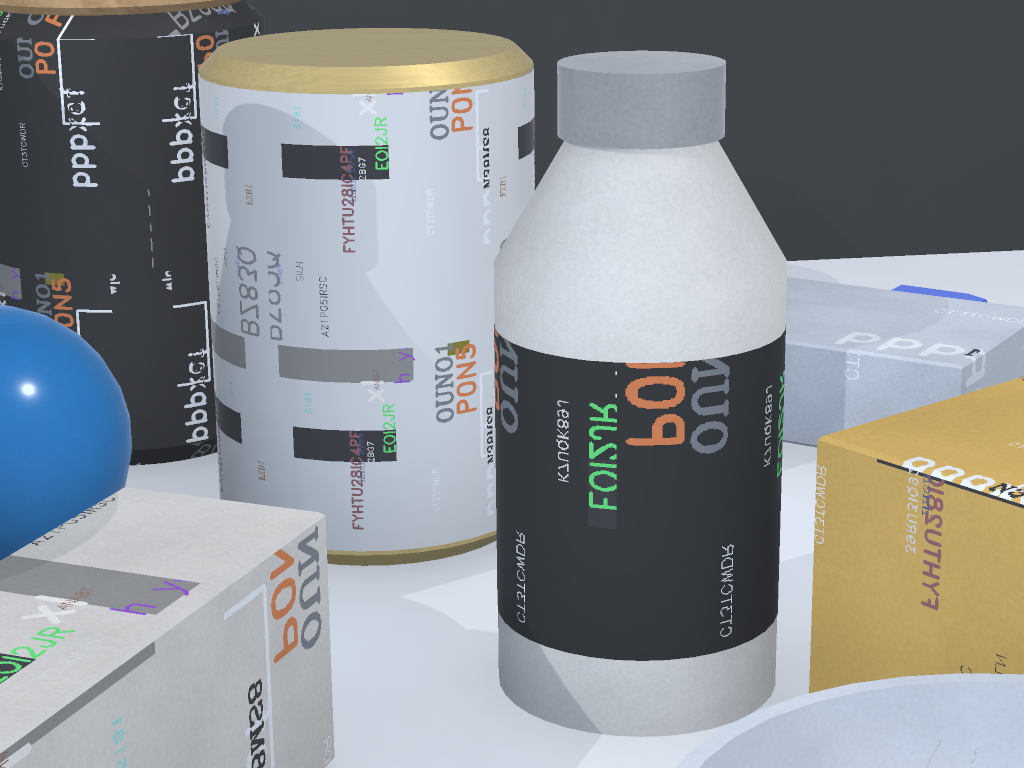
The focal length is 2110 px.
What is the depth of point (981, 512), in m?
0.338
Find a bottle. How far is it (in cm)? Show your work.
Position in the image: (639, 413)
Edges: (640, 51), (640, 736)
Size in pixels = 736 − 51 = 685 px
Actual size ≈ 12.4 cm
Depth = focal length × actual size ÷ size in pixels = 2110 × 12.4 ÷ 685 = 38.2 cm
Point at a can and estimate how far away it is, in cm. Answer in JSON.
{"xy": [363, 276], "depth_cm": 44.2}
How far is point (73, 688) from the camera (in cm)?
29.2
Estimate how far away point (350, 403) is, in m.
0.450
